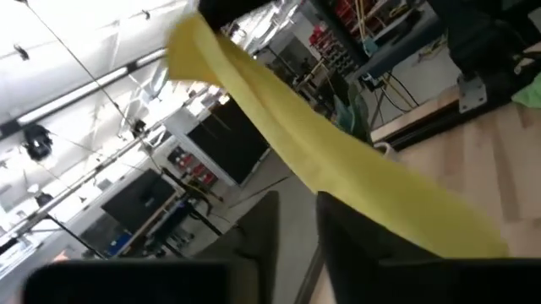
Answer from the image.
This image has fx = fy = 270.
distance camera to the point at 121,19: 3.4 meters
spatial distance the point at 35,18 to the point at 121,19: 1.0 meters
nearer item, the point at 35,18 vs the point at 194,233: the point at 35,18
